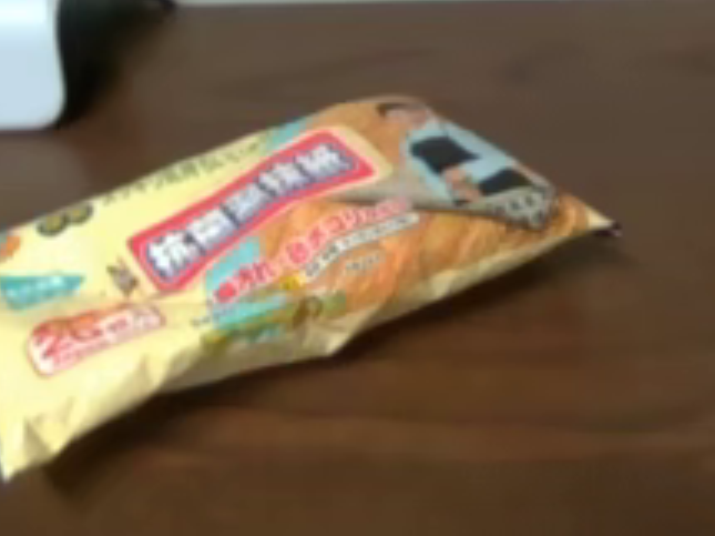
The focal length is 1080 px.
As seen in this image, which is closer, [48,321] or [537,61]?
[48,321]

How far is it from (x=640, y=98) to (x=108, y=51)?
0.281 meters

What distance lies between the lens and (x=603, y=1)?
580mm

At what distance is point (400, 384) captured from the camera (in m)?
0.351

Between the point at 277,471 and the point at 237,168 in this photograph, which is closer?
the point at 277,471

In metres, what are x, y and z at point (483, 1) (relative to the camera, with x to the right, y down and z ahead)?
(0.072, -0.150, 0.593)

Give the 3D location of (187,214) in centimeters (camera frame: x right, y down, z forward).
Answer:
(-5.6, -1.8, 36.6)

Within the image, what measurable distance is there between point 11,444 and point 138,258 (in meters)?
0.075

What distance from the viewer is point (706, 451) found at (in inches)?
12.37

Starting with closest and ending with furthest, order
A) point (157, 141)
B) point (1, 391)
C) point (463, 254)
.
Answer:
point (1, 391), point (463, 254), point (157, 141)

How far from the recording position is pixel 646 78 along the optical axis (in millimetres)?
504

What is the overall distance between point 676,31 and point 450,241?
260 millimetres

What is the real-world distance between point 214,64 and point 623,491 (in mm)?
332

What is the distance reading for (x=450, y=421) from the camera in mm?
335

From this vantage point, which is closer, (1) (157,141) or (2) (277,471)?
(2) (277,471)

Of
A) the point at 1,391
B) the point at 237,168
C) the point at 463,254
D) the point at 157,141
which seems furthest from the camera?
the point at 157,141

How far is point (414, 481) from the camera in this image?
12.54 inches

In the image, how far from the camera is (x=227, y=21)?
0.599 metres

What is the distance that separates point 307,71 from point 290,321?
23.3 cm

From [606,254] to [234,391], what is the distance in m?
0.143

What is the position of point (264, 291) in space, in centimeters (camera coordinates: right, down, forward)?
(-2.8, 0.6, 33.9)

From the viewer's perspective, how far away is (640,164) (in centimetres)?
44.3

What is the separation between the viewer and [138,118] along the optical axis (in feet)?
1.688
